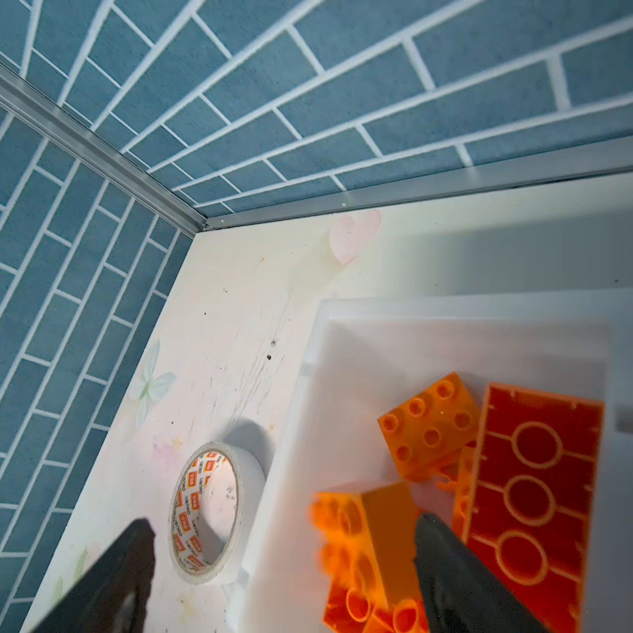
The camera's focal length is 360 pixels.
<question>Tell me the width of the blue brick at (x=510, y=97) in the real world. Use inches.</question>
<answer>1in</answer>
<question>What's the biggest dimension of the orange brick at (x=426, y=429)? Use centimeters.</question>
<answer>5cm</answer>
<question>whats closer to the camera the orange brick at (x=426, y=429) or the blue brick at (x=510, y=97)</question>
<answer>the orange brick</answer>
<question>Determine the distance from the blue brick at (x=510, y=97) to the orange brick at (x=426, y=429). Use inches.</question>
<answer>7in</answer>
